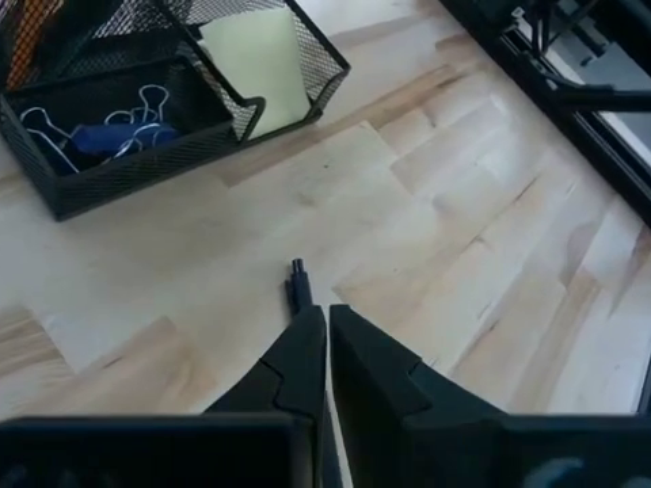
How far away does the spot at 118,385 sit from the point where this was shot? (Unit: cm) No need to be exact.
19 centimeters.
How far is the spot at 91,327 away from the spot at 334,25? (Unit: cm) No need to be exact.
35 centimeters.
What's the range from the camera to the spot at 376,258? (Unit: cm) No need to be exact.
31 centimeters.
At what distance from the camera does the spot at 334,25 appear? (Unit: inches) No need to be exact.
16 inches.
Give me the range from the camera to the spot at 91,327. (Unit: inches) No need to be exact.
8 inches.
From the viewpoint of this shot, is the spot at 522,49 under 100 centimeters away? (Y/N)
Y.
